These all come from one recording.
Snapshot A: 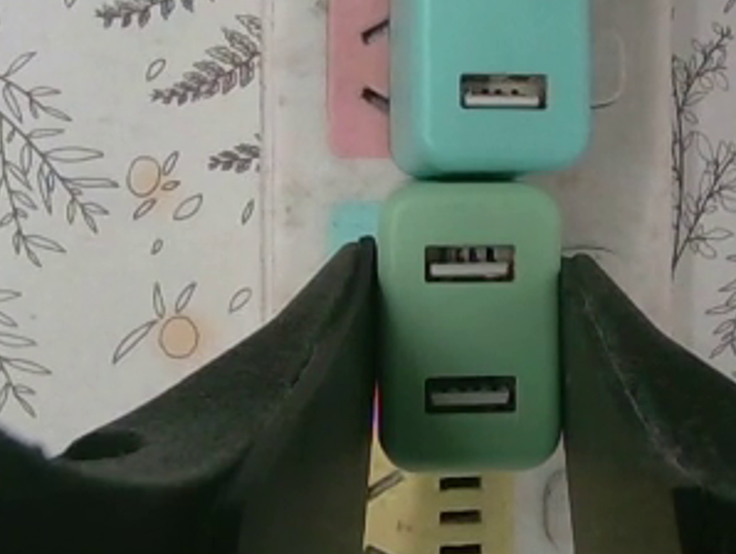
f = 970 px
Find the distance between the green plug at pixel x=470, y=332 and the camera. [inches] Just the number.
5.3
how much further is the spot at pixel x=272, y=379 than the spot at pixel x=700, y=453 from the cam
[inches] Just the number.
0.9
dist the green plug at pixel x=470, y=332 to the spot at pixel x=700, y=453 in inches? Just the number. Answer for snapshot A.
2.5
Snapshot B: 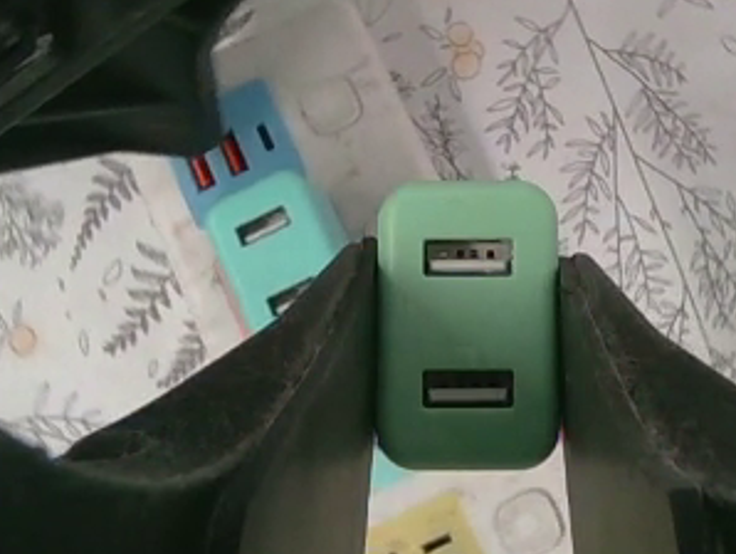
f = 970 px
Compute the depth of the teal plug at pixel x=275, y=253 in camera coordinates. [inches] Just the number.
9.0
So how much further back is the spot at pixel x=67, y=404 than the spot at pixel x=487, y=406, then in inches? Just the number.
6.9
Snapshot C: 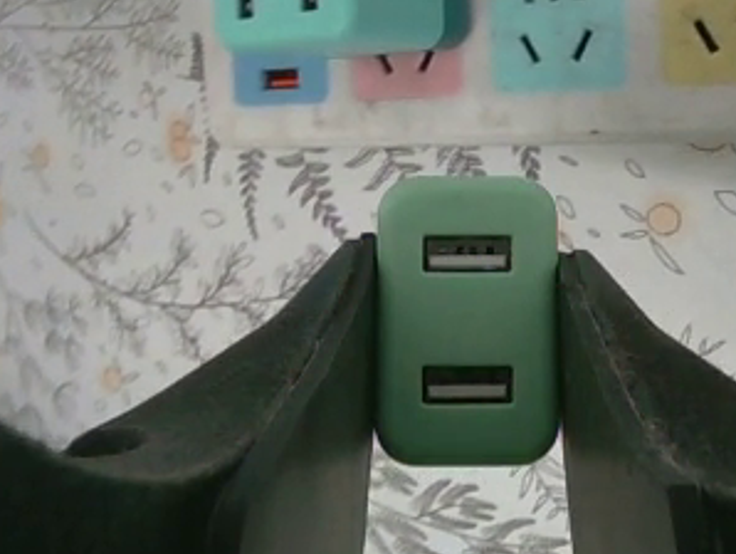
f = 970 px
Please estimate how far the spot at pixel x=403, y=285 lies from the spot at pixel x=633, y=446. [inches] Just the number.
2.7
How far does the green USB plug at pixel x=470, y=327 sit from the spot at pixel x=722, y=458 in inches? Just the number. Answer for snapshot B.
2.5
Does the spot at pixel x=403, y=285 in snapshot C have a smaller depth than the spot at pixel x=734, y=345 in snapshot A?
Yep
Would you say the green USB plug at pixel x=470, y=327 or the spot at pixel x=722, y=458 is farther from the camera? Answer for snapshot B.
green USB plug at pixel x=470, y=327
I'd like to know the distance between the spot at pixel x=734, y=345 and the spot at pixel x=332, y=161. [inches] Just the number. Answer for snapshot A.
4.1
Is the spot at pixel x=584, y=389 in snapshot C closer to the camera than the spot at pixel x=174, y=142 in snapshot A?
Yep
